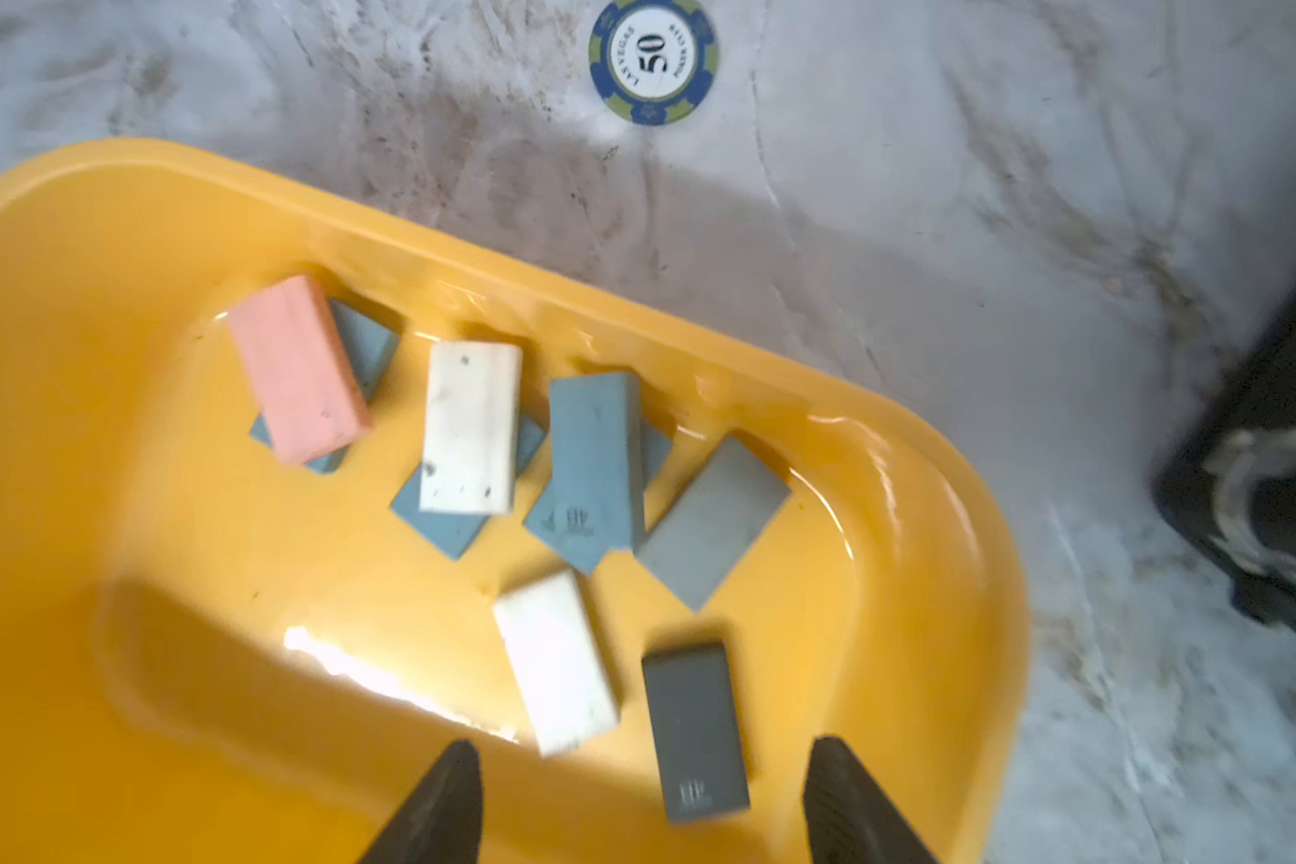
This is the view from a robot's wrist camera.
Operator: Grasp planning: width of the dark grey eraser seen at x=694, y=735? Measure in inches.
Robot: about 1.0 inches
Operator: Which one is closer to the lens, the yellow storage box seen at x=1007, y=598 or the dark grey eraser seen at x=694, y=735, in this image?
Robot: the yellow storage box
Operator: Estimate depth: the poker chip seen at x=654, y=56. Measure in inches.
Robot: about 7.6 inches
